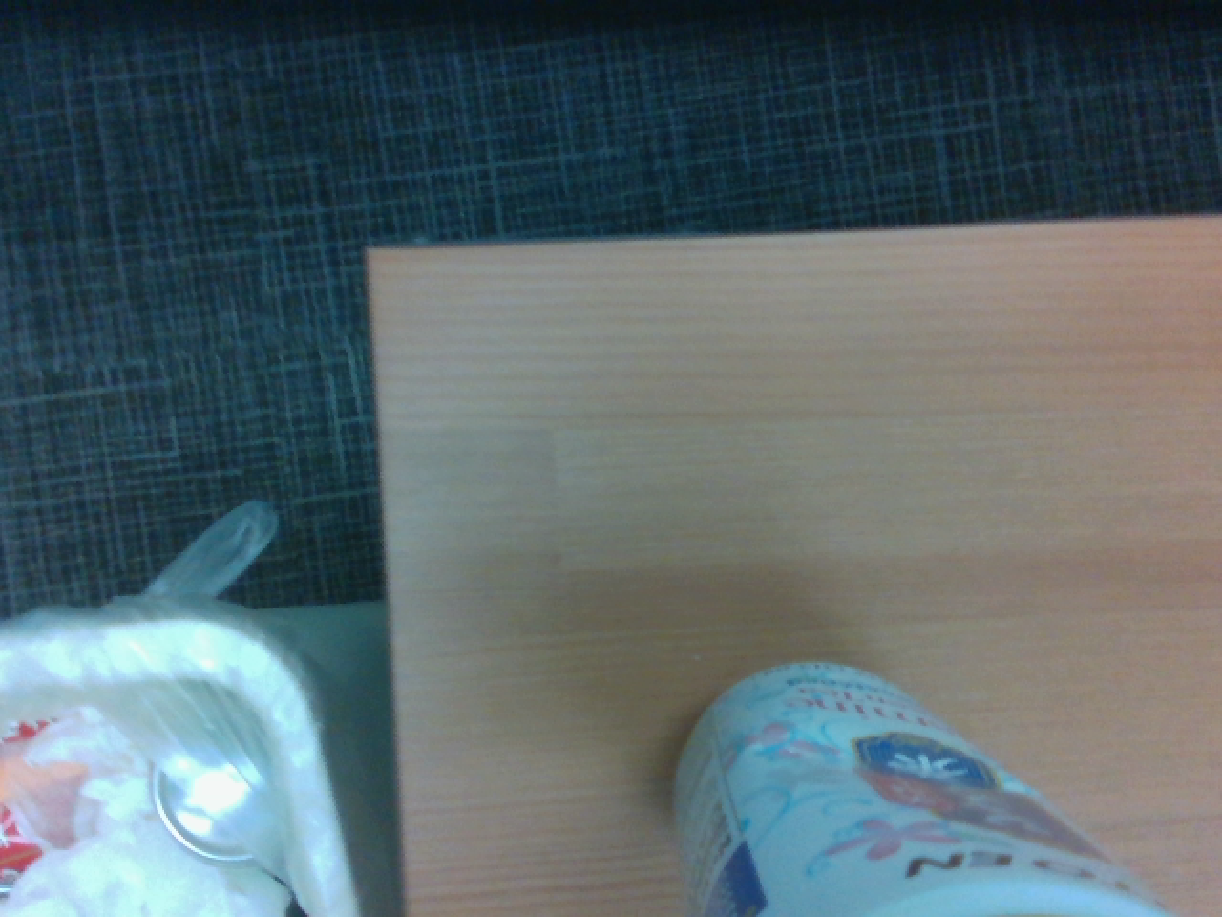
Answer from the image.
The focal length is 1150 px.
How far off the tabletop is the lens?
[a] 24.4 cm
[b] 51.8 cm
[a]
